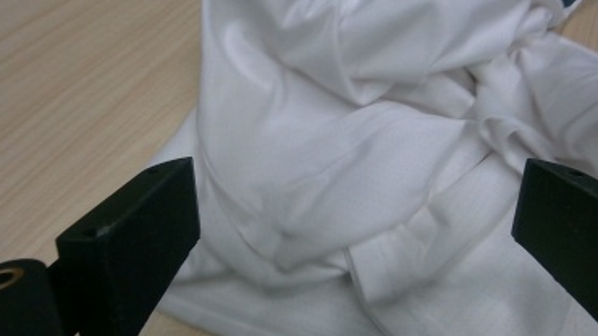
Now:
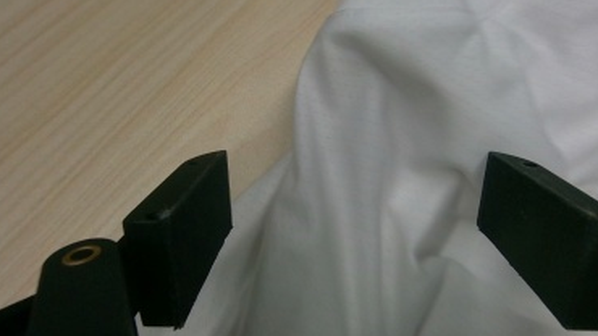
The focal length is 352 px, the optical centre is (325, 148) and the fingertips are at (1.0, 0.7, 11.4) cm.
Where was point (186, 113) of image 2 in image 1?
[121, 139]
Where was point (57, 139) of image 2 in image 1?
out of view
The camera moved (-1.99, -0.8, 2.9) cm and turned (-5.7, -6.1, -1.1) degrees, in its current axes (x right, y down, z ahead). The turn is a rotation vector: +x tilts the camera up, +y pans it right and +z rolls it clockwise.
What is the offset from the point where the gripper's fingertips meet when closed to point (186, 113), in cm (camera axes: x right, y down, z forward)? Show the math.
Match in image 1: (121, 139)
Lens distortion: small
Without the rotation = (121, 139) rotated by (5.7, 6.1, 1.1) degrees = (168, 102)
Shift in x = 168 - 186 = -18 px
Pixels from centre = 168 - 325 = -157 px
Depth = (focal length * move right - pixels from centre * move ahead) / shift = (352 * (-1.99) - (-157) * 2.9) / (-18) = (-700.48 - (-455.3)) / (-18) = -245.18 / (-18) = 13.6 cm
Right of the camera = (x - centre x) * depth / focal length = (186 - 325) * 13.6 / 352 = -5.4 cm
Down from the camera = (y - centre y) * depth / focal length = (113 - 148) * 13.6 / 352 = -1.4 cm
From the fingertips = (right, down, depth) - fingertips = (-5.4, -1.4, 13.6) - (1.0, 0.7, 11.4) = (-6.4, -2.1, 2.2) cm
Is that point where the fingertips would close? no
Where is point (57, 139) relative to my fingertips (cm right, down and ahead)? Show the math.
Match in image 1: out of view, so can't triangulate
Estimated depth ≈ 14.1 cm
Right of the camera ≈ -10.9 cm
Down from the camera ≈ -0.4 cm
From the fingertips = (right, down, depth) - fingertips = (-10.9, -0.4, 14.1) - (1.0, 0.7, 11.4) = (-11.9, -1.1, 2.7) cm
Is that point where the fingertips would close? no
